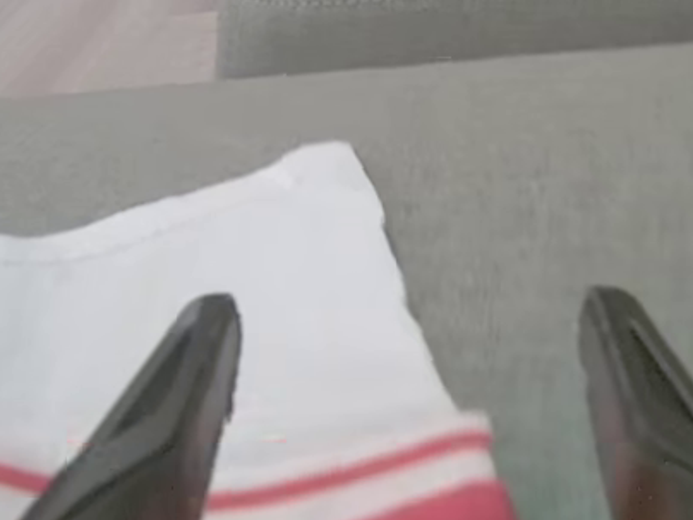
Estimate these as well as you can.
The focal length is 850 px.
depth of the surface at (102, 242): 22 centimeters
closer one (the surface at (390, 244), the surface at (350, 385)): the surface at (350, 385)
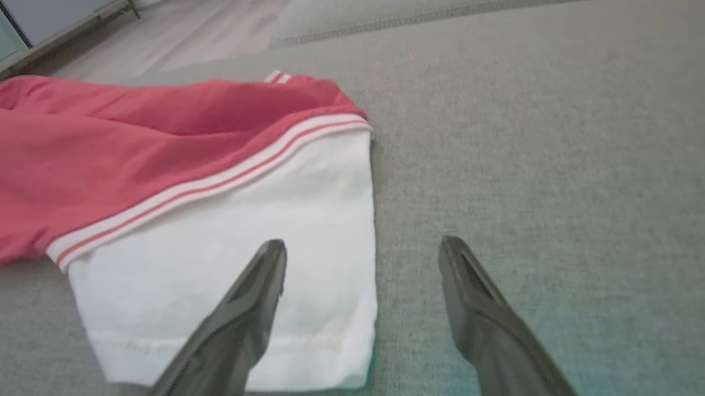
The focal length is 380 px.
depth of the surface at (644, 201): 14 centimeters
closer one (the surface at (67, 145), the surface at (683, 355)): the surface at (683, 355)
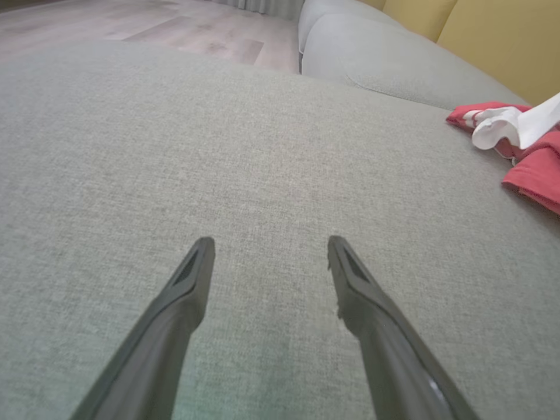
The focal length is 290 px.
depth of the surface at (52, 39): 133 centimeters
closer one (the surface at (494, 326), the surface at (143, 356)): the surface at (143, 356)
